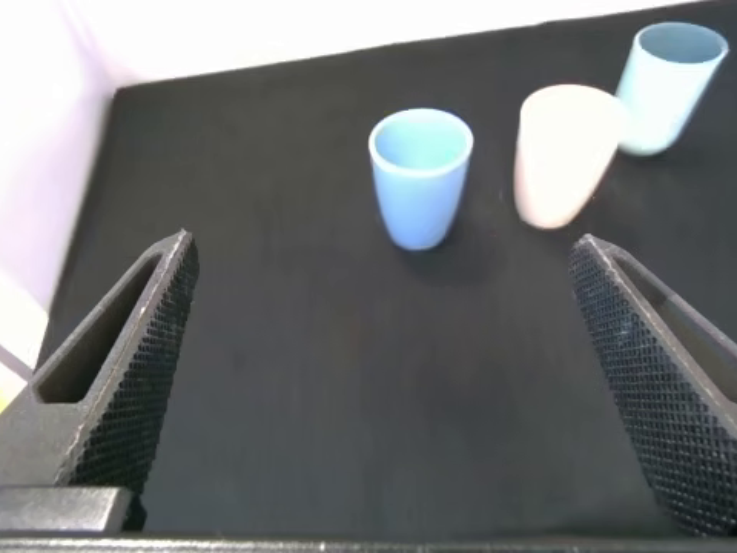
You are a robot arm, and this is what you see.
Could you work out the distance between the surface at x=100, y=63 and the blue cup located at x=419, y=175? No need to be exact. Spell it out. Five hundred thirty-five millimetres
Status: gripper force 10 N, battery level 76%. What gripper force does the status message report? 10 N
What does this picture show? A gripper's two open fingers frame a dark surface where three pastel-coloured cups stand toward the back and right.
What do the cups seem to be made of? They seem to be made of smooth plastic.
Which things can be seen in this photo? Three cups, a dark surface, pale walls and two gripper fingers are in view.
